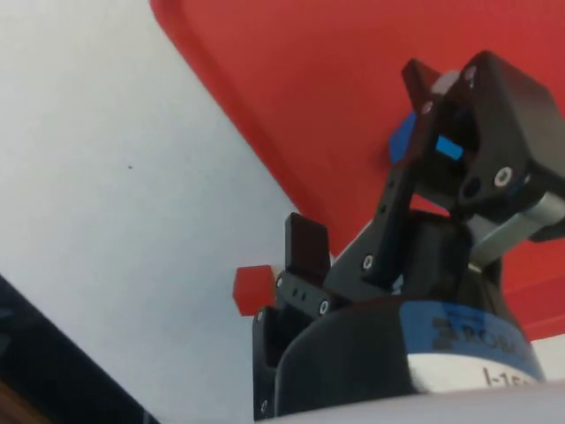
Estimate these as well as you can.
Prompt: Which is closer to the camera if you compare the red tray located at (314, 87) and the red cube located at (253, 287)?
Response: the red tray

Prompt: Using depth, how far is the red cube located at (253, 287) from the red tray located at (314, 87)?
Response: about 17.1 centimetres

